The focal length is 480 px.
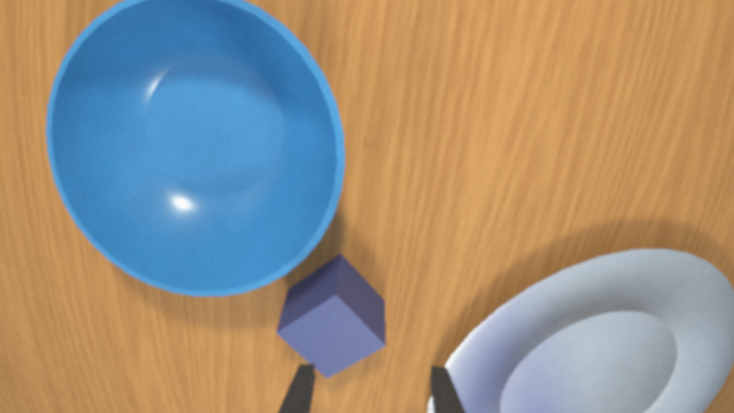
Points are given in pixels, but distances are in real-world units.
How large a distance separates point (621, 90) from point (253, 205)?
18.4 cm

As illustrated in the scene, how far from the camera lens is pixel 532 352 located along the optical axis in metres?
0.263

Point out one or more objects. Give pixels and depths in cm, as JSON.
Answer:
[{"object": "cube", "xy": [333, 317], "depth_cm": 21.2}, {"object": "bowl", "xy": [194, 142], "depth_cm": 21.3}, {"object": "plate", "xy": [595, 368], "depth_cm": 27.0}]

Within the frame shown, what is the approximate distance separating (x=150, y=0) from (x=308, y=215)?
0.348ft

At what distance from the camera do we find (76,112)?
17.7cm

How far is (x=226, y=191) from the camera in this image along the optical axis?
8.76 inches

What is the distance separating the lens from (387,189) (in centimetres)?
22.6

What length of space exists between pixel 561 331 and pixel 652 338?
0.071 m

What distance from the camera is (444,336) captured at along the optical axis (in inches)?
10.34

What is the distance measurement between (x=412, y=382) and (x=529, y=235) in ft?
0.383

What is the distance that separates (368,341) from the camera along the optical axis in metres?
0.218

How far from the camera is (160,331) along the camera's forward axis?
0.266 meters

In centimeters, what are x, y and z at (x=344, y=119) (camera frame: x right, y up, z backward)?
(-1.0, 3.9, -21.3)

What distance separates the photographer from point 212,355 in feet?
0.892

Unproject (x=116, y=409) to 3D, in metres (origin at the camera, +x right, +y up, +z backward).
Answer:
(-0.189, -0.148, -0.299)
